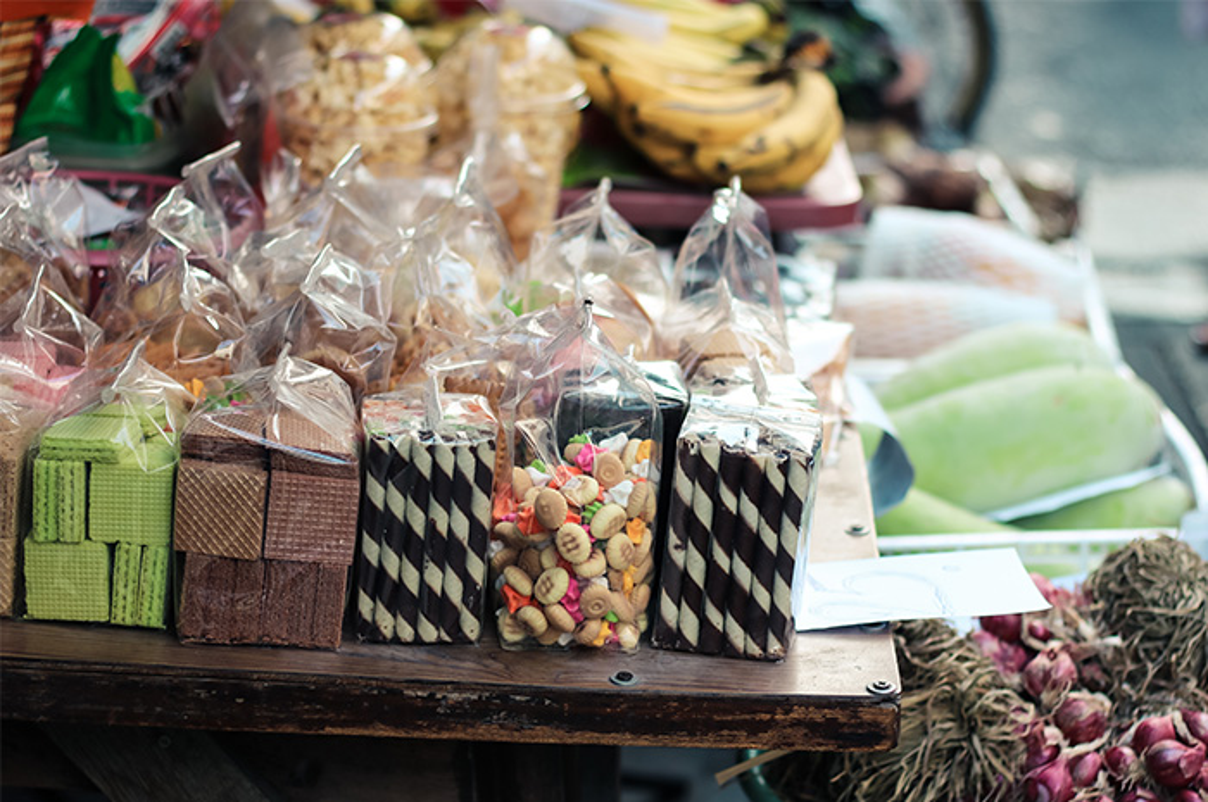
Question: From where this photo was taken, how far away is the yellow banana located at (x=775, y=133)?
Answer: 169 cm.

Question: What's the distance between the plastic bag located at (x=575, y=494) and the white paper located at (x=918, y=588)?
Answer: 23 cm.

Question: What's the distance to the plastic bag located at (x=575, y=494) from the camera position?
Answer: 106 cm.

